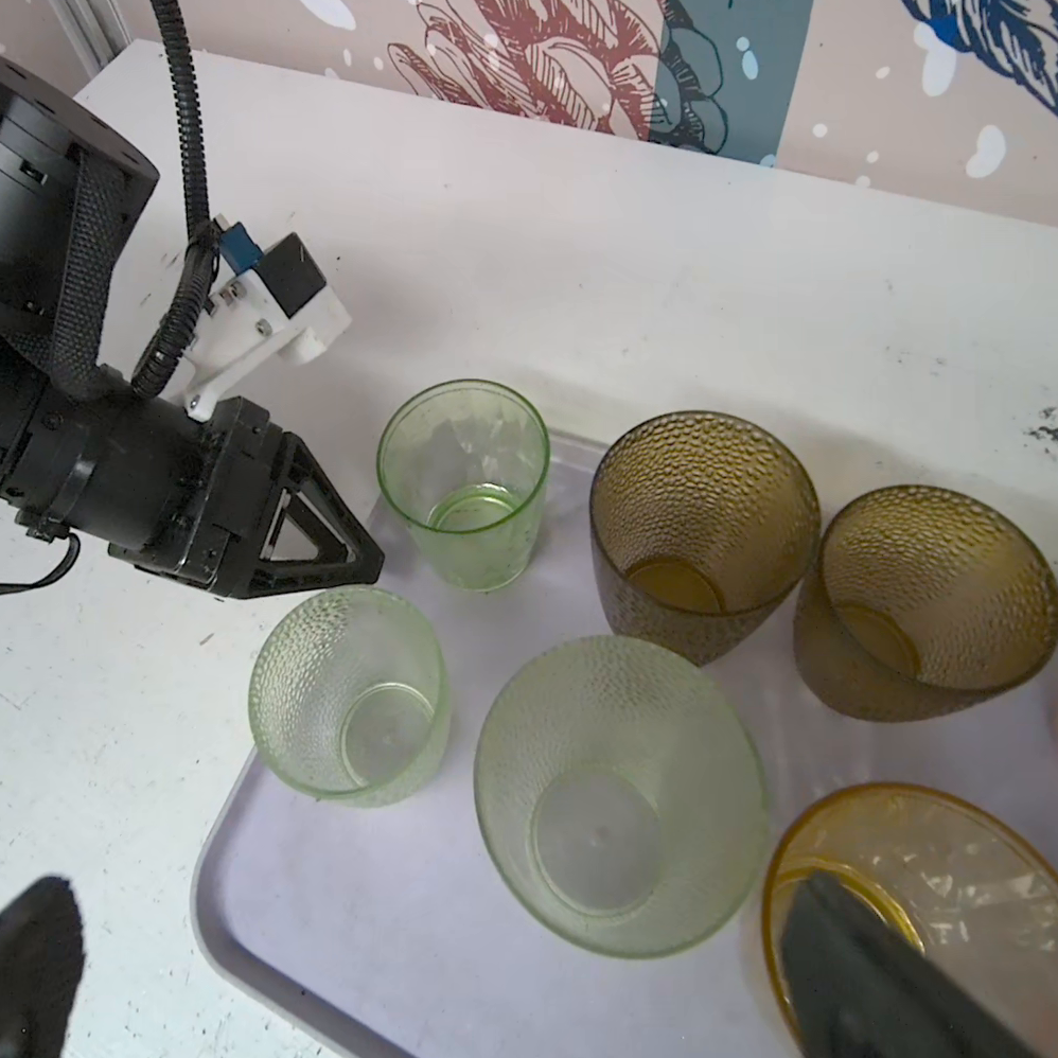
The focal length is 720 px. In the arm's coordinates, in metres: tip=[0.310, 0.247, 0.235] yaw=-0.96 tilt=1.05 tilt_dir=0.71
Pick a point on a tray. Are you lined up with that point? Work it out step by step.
Tray: at (387, 933)
Spot straight below the gripper: (525, 961)
Gap right in the image ≈ -0.054 m
Gap up in the image ≈ 0.010 m
Image right, in the arm's axes = (cos(yaw), sin(yaw)) = (cos(-0.96), sin(-0.96)) = (0.574, -0.819)
Image up, in the arm's axes = (-sin(yaw), cos(yaw)) = (0.819, 0.574)
Move = gap right × image right + gap up × image up = -0.054 × (0.574, -0.819) + 0.010 × (0.819, 0.574) = (-0.023, 0.050) m
New position = tip + move = (0.310, 0.247) + (-0.023, 0.050) = (0.287, 0.297) m
Length of the move = √((-0.023)² + 0.050²) = 0.055 m
Lined up (within 0.02 m)? 0.055 ≥ 0.02, so no
